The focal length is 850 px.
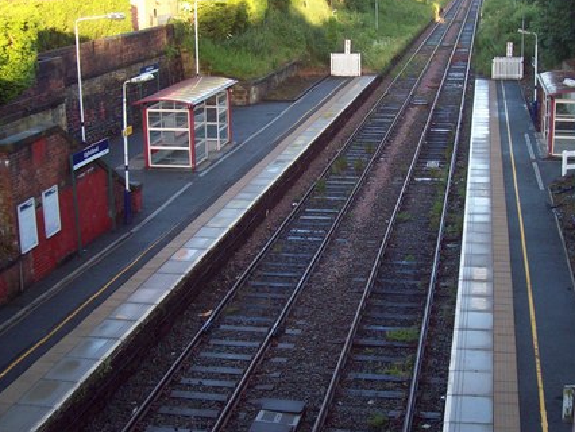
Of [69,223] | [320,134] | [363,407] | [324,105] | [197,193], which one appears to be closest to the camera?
[363,407]

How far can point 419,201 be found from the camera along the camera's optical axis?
71.7 feet

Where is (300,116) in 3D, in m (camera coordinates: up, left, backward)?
(3.82, -0.49, -32.62)

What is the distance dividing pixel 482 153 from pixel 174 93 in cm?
968

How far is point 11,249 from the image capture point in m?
15.1

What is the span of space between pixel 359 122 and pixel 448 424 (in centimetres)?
2296

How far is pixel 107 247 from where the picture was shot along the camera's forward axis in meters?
17.8

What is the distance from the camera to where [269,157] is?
25539mm

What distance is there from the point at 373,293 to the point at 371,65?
3153cm

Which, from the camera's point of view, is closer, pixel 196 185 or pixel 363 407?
pixel 363 407

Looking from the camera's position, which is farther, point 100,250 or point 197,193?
point 197,193

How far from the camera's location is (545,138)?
88.6ft

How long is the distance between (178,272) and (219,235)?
218 centimetres

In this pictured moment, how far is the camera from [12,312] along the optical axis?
1454cm

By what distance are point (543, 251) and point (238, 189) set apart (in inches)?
321

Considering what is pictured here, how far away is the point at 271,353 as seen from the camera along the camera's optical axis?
1347 centimetres

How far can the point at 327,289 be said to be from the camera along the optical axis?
15968 millimetres

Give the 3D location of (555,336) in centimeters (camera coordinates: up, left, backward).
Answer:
(-188, -416, -1310)

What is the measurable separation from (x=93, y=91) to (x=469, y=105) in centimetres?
1647

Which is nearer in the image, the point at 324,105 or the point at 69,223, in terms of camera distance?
the point at 69,223

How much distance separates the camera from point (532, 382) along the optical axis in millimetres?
11693

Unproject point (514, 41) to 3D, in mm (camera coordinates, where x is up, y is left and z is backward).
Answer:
(9694, -12621, -46262)

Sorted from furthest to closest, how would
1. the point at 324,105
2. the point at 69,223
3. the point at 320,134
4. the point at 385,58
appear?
the point at 385,58
the point at 324,105
the point at 320,134
the point at 69,223
